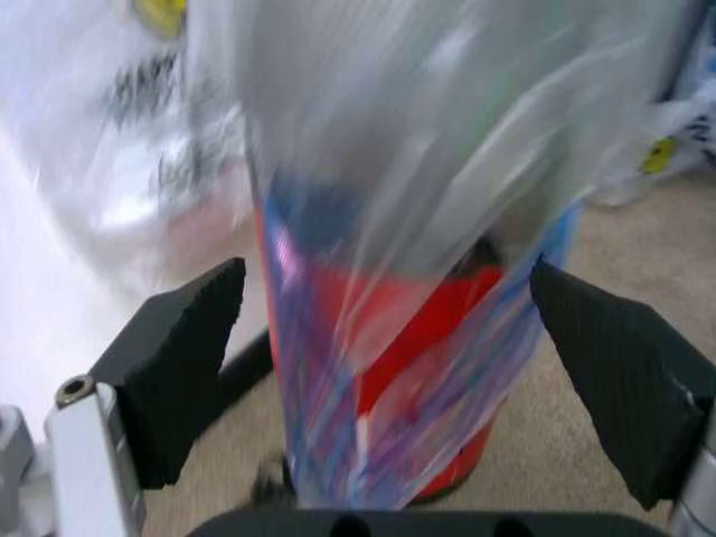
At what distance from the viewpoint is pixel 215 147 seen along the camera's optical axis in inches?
14.41

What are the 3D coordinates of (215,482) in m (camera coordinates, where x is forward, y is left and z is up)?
(0.440, 0.171, -0.194)

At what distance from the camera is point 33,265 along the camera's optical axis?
0.338 meters

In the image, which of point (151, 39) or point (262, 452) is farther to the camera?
point (262, 452)

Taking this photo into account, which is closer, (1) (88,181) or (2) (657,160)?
(1) (88,181)

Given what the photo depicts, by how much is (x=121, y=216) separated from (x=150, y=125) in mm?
67

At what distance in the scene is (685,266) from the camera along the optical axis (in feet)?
1.664

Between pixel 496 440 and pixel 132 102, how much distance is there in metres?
0.447

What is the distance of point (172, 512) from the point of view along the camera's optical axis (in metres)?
0.425

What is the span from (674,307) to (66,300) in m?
0.712

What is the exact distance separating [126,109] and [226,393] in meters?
0.298

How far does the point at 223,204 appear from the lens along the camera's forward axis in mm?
372

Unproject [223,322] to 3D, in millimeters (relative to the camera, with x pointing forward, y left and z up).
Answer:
(109, 40, -12)

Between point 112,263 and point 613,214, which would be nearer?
point 112,263

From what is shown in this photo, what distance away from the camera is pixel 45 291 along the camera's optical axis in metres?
0.348

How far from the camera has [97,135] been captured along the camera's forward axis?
30.0 cm

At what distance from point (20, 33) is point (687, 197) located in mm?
854

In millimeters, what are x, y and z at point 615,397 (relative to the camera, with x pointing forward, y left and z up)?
(90, -65, -24)

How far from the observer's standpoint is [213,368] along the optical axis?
10.3 cm

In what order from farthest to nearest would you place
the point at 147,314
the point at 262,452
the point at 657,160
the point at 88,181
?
1. the point at 657,160
2. the point at 262,452
3. the point at 88,181
4. the point at 147,314

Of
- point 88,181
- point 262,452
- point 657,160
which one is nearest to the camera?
point 88,181

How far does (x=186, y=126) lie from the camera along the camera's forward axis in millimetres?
348

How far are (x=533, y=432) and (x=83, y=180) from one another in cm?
47.7
